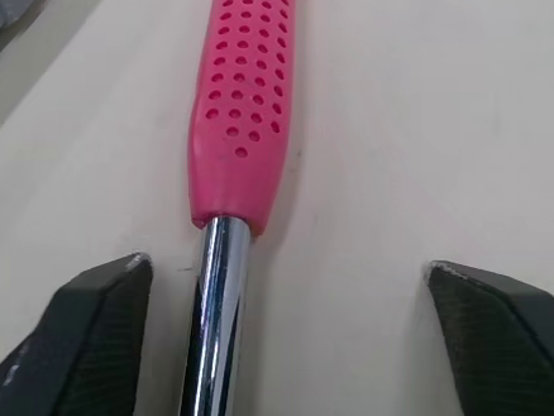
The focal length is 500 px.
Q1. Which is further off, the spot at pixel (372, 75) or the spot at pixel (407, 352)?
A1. The spot at pixel (372, 75) is the more distant one.

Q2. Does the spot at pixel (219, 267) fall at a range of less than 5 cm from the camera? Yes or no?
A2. no

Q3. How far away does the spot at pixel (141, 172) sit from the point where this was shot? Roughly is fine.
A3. The camera is 11 cm from the spot at pixel (141, 172).

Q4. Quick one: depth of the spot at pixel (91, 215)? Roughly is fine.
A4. Its depth is about 10 cm.

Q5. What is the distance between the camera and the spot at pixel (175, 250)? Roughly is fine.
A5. Maybe 10 cm.

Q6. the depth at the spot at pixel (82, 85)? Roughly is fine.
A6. The spot at pixel (82, 85) sits about 12 cm away.

